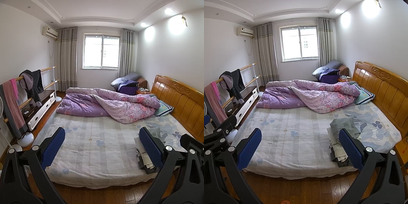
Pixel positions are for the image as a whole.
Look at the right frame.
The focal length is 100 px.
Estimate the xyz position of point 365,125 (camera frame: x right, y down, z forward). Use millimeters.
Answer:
(715, 281, 986)

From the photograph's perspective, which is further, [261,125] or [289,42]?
[289,42]

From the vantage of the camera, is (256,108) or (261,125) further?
(256,108)

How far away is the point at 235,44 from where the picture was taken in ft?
5.902

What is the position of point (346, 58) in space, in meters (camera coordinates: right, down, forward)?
(1.253, -1.311, 2.567)

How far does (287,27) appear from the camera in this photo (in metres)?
2.737

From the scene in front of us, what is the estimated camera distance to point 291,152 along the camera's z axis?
2.562 ft

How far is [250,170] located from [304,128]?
73.9cm

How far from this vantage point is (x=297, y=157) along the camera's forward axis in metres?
0.739

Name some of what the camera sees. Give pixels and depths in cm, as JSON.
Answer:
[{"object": "bed", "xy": [293, 133], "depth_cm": 97.4}, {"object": "purple quilt", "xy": [307, 95], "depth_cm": 137.5}]

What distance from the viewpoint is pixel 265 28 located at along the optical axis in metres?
2.508

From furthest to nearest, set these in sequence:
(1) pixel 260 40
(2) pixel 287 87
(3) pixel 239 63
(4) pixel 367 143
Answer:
1. (1) pixel 260 40
2. (3) pixel 239 63
3. (2) pixel 287 87
4. (4) pixel 367 143

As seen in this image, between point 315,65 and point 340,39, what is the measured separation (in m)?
1.357

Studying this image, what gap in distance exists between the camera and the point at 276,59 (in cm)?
323.8

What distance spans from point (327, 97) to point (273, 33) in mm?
3054

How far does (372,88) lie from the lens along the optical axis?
138.8 centimetres

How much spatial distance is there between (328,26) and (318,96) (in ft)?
10.065

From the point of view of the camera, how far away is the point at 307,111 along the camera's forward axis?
1.315 meters
